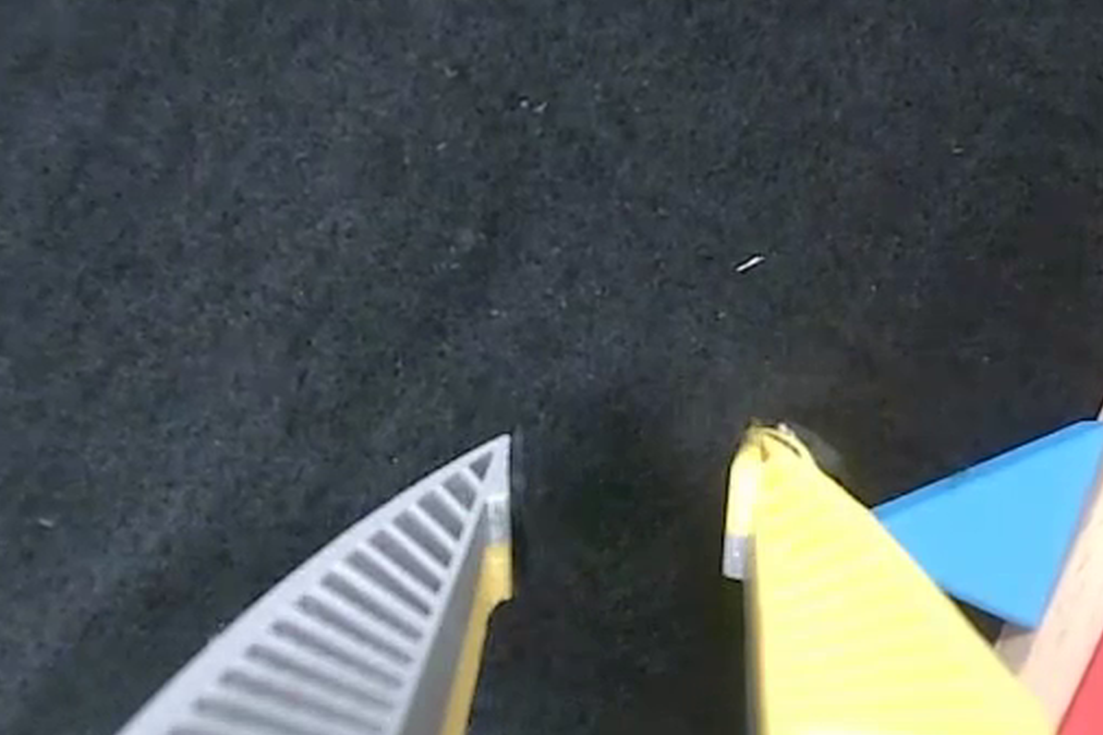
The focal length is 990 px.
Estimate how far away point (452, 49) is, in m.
0.149
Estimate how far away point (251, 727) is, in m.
0.085
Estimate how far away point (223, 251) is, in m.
0.144
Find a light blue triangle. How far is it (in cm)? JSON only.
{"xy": [1003, 515], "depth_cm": 15.0}
